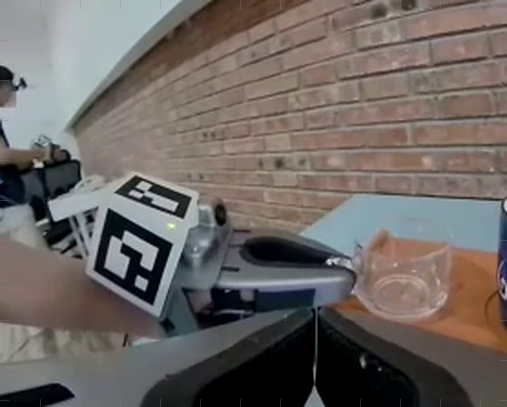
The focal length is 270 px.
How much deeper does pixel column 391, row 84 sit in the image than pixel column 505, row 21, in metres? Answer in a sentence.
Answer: The camera's distance to pixel column 391, row 84 is greater than its distance to pixel column 505, row 21 by 0.219 m.
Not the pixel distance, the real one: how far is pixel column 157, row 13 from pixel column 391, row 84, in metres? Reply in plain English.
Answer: Straight-line distance, pixel column 157, row 13 to pixel column 391, row 84: 0.886 m.
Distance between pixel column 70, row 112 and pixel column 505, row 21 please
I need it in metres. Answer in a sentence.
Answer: Measured in 3D, the distance from pixel column 70, row 112 to pixel column 505, row 21 is 3.553 m.
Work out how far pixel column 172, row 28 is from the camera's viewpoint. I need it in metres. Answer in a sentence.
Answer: In camera coordinates, pixel column 172, row 28 has a depth of 1.010 m.
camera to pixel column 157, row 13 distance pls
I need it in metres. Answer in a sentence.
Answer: From the viewpoint of this photo, pixel column 157, row 13 is 0.896 m away.
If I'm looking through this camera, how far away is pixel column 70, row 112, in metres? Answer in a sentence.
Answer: From the lens, pixel column 70, row 112 is about 2.771 m away.
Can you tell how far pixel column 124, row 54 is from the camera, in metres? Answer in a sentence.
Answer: From the look of it, pixel column 124, row 54 is 1.213 m from the camera.
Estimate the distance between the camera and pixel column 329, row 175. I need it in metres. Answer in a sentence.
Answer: The scene depth at pixel column 329, row 175 is 0.740 m.
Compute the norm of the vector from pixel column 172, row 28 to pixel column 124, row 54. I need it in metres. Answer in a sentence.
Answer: A straight line from pixel column 172, row 28 to pixel column 124, row 54 would be 0.355 m long.
